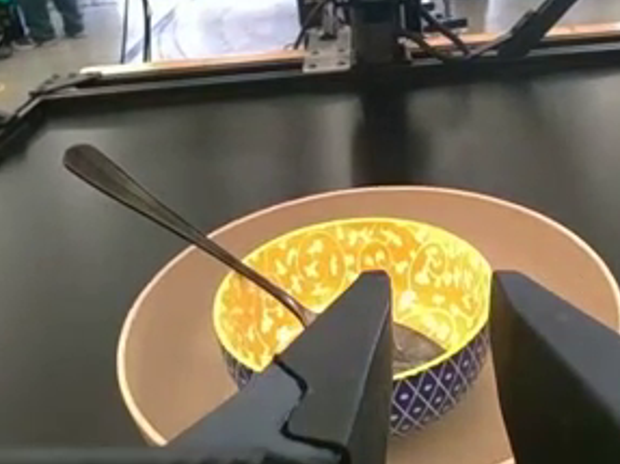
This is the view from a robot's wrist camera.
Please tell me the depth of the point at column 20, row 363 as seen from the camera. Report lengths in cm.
39.6
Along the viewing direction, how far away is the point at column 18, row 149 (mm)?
695
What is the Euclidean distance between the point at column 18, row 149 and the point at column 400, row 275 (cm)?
49.2
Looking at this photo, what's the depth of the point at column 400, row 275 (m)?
0.336
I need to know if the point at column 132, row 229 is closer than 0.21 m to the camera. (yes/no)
no
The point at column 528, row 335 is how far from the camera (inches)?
3.3
